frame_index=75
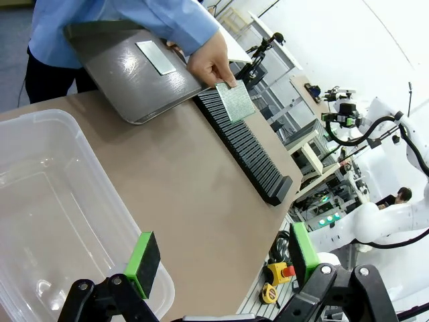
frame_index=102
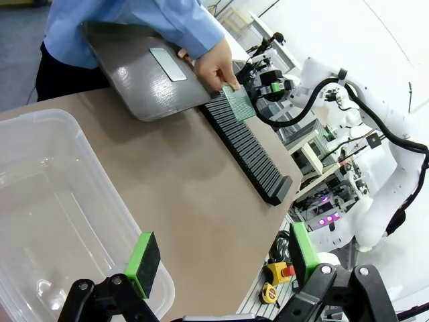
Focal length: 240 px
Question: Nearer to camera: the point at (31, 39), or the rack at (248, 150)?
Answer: rack at (248, 150)

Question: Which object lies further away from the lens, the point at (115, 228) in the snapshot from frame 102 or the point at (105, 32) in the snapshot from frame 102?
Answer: point at (105, 32) in the snapshot from frame 102

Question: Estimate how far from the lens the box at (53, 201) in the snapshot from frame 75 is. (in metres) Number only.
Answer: 0.33

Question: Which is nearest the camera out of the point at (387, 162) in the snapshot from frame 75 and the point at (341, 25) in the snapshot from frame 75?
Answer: point at (387, 162) in the snapshot from frame 75

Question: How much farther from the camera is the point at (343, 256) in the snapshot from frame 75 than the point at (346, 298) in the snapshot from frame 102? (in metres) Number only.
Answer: 3.15

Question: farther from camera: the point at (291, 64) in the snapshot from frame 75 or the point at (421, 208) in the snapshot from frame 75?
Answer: point at (291, 64) in the snapshot from frame 75

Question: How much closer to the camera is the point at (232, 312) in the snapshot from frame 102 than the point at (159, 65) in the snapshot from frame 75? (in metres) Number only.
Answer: 0.15

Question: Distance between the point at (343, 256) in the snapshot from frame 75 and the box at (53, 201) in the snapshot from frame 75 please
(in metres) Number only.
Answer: 3.92

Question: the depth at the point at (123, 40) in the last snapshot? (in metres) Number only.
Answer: 0.54

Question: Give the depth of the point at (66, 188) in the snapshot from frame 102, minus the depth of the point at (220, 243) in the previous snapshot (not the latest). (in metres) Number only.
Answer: -0.19

